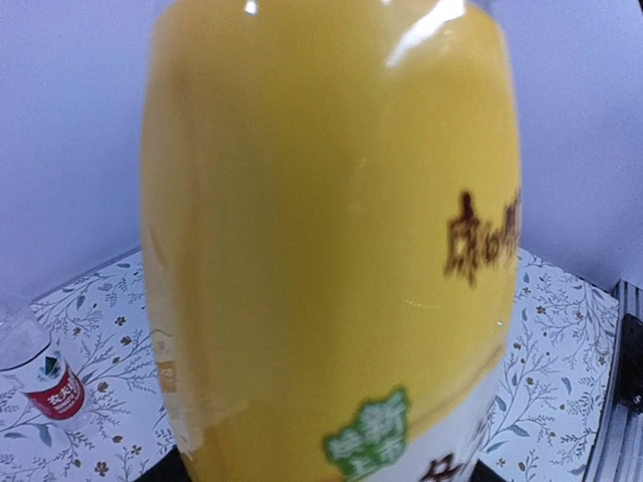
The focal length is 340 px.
[INFO] lens-to-point column 505, row 355 distance (cm): 38
[INFO] point column 81, row 221 to point column 527, row 55 dist (cm): 82
[INFO] point column 558, row 181–point column 505, row 355 distance (cm): 36
[INFO] point column 558, row 181 vs point column 98, row 381 farther: point column 558, row 181
[INFO] front-most of point column 138, row 353, point column 527, row 55: point column 138, row 353
[INFO] point column 81, row 221 range from camera (cm): 47
[INFO] depth to point column 59, row 317 (cm): 40
